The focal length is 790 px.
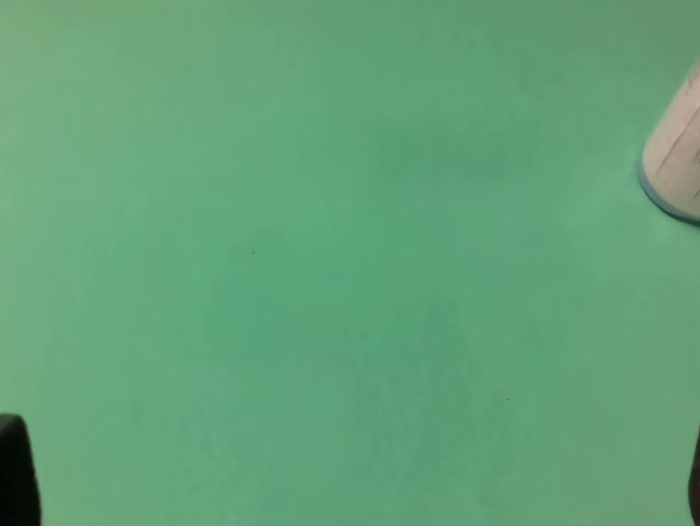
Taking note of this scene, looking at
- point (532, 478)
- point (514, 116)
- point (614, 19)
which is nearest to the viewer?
point (532, 478)

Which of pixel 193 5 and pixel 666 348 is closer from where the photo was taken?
pixel 666 348

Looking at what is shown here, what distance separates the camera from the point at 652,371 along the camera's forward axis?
380 millimetres

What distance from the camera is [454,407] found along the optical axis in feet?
1.193

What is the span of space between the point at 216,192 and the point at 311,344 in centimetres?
9.9

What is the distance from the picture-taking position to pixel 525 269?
40.3cm

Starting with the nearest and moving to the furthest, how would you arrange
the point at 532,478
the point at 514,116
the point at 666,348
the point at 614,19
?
the point at 532,478 < the point at 666,348 < the point at 514,116 < the point at 614,19

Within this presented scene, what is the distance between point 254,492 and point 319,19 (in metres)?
0.285

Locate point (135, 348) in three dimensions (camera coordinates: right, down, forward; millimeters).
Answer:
(-99, 39, 366)

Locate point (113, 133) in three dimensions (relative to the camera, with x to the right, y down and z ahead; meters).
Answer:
(-0.127, -0.070, 0.428)

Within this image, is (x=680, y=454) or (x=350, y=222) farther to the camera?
(x=350, y=222)

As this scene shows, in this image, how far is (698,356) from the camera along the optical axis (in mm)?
386

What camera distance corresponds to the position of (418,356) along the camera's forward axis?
1.230 feet

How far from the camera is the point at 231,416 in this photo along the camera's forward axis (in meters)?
0.353

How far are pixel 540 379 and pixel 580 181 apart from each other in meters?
0.120

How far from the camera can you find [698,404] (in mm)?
374

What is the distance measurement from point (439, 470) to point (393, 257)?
108mm

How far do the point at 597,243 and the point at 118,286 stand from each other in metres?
0.242

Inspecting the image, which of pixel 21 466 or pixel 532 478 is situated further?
pixel 532 478

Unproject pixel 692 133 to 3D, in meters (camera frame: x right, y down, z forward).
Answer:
(0.162, -0.061, 0.384)

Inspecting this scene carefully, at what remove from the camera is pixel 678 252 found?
1.361ft

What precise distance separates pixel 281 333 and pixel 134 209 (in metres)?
0.103

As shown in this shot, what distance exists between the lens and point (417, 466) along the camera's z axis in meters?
0.349
